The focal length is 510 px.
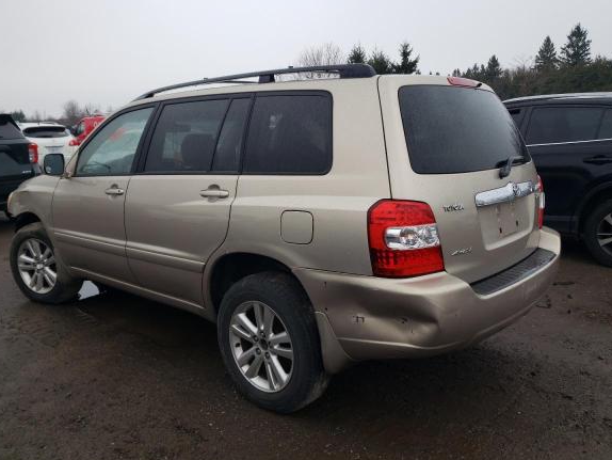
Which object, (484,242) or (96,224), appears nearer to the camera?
(484,242)

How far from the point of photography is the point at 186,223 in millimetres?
3036

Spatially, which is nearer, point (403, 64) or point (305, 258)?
point (305, 258)

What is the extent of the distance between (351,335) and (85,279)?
2708 mm

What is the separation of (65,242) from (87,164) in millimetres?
666

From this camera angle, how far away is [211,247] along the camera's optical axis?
2.90 meters

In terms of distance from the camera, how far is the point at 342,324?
2.40 meters

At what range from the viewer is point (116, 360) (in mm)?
3406

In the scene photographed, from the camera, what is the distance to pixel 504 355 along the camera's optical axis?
3416 mm

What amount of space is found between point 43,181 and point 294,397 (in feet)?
10.0

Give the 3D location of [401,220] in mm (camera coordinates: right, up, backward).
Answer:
(417, 42, -2251)

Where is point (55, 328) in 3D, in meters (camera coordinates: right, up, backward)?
(-1.96, -0.77, -3.97)

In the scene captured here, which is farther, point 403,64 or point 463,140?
point 403,64

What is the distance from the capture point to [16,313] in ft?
14.2

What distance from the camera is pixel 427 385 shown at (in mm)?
3055

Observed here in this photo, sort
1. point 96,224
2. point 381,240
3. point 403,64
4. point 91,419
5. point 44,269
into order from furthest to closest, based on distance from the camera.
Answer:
point 403,64, point 44,269, point 96,224, point 91,419, point 381,240

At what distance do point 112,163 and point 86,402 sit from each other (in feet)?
5.58

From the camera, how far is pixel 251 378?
9.36 feet

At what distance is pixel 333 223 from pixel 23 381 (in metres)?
2.24

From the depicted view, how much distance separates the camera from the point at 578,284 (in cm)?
483

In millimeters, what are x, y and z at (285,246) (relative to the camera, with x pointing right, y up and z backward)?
(-103, -79, -2537)

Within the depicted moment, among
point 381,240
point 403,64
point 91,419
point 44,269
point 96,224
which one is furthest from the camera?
point 403,64

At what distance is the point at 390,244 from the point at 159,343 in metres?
2.16
